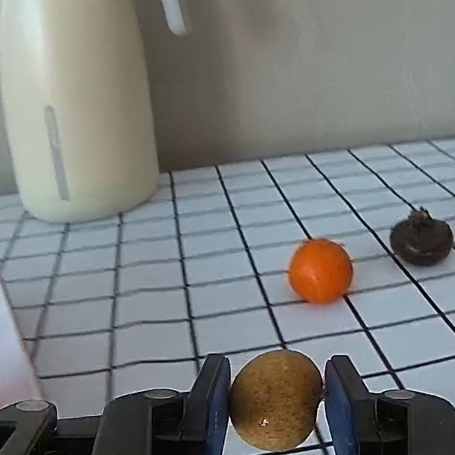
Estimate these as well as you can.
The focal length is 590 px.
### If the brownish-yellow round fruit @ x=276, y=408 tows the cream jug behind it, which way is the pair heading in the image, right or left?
right

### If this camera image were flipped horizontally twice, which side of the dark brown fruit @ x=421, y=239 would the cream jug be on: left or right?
left

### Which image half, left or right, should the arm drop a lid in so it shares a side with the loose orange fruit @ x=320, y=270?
right

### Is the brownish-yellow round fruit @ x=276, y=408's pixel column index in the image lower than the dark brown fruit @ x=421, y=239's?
yes

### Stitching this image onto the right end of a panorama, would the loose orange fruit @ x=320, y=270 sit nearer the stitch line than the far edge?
no

